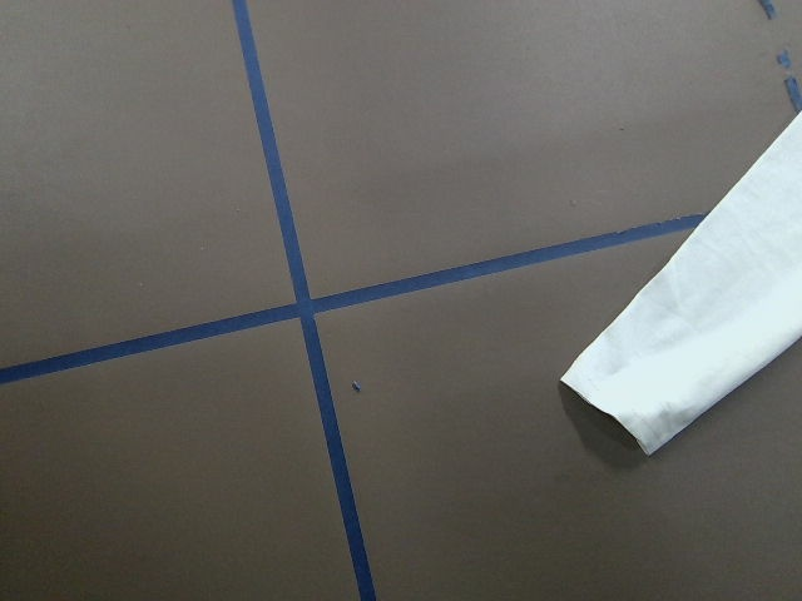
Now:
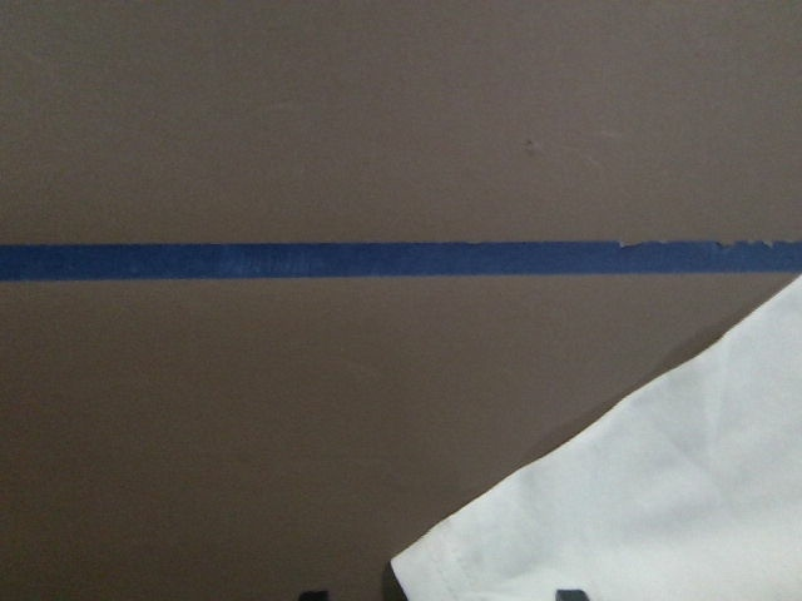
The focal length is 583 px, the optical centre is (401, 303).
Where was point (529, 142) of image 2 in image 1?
[570, 201]
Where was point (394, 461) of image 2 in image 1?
[550, 337]
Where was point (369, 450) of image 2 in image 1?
[539, 334]
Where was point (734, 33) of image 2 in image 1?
[639, 141]
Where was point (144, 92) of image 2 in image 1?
[423, 215]
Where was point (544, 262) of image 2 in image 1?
[589, 245]
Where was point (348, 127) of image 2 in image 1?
[500, 211]
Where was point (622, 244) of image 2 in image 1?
[618, 232]
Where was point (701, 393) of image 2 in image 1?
[669, 284]
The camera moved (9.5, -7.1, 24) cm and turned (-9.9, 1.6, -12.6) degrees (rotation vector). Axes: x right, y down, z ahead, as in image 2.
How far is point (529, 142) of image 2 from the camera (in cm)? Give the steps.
In image 1: (570, 201)
Lens distortion: small
Without the rotation = (570, 201) rotated by (9.9, -1.6, 12.6) degrees = (589, 135)
Disparity in x = 589 - 529 = 60 px
Pixels from centre = 589 - 401 = 188 px
Depth = (focal length × move right - pixels from centre × move ahead) / disparity = (583 × 9.5 - 188 × 24) / 60 = (5538.5 - 4512) / 60 = 1026.5 / 60 = 17.1 cm
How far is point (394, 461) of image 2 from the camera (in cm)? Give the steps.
In image 1: (550, 337)
Lens distortion: small
Without the rotation = (550, 337) rotated by (9.9, -1.6, 12.6) degrees = (533, 267)
Disparity in y = 267 - 461 = -194 px
Pixels from centre = 267 - 303 = -36 px
Depth = (focal length × move down - pixels from centre × move ahead) / disparity = (583 × (-7.1) - (-36) × 24) / (-194) = (-4139.3 - (-864)) / (-194) = -3275.3 / (-194) = 16.9 cm
